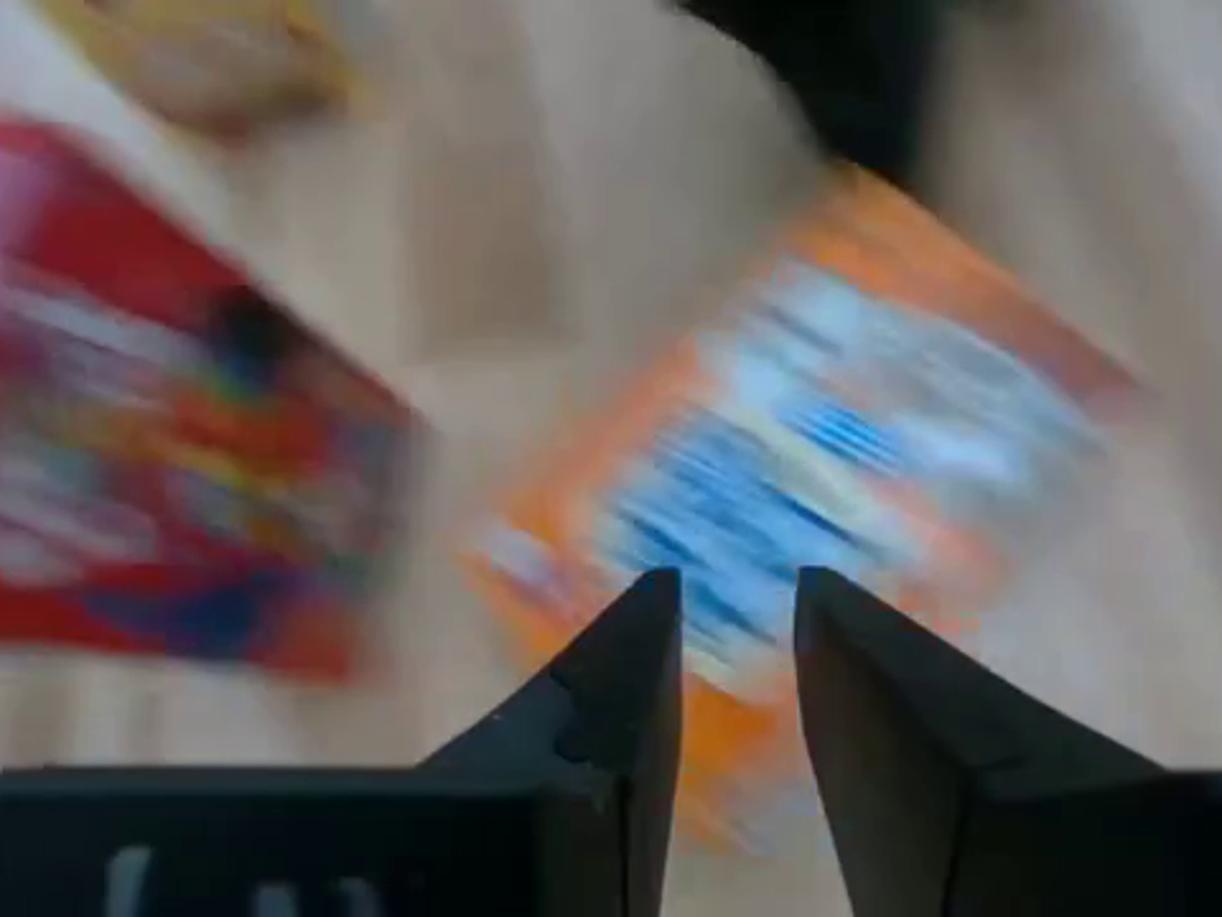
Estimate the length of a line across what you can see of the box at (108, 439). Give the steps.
Real span: about 7.3 cm
Edge pixels: (86, 646), (134, 198)
Apparent span = sqrt((134 - 86)^2 + (646 - 198)^2) = 451 px
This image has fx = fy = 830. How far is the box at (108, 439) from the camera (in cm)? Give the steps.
Distance = focal length * real span / apparent span = 830 * 7.3 / 451 = 13.4 cm
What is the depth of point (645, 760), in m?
0.067
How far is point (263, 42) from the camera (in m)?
0.245
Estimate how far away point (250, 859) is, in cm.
3.4
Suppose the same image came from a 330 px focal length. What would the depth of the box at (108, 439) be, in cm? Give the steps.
Distance = focal length * real span / apparent span = 330 * 7.3 / 451 = 5.3 cm
